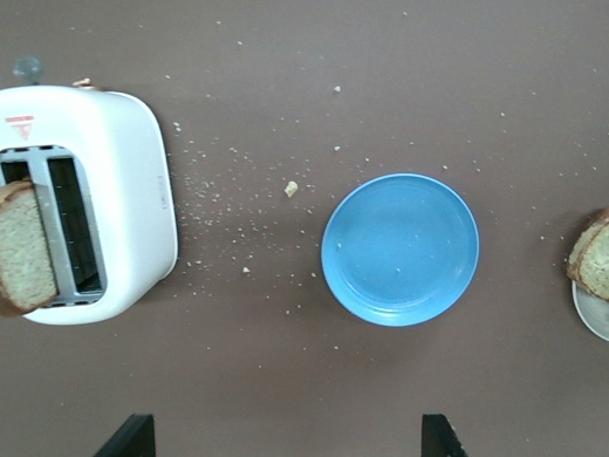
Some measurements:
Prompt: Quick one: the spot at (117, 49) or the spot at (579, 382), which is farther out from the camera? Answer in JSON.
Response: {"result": "spot at (579, 382)"}

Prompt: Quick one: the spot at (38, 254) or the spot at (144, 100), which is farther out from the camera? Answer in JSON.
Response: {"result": "spot at (144, 100)"}

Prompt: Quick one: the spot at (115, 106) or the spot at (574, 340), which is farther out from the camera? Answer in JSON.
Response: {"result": "spot at (574, 340)"}

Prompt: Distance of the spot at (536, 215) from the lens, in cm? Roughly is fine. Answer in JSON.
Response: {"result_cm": 58}

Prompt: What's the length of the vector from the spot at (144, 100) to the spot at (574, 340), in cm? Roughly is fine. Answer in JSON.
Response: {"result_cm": 65}

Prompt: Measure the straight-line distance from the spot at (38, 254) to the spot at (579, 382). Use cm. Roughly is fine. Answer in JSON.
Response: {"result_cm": 70}

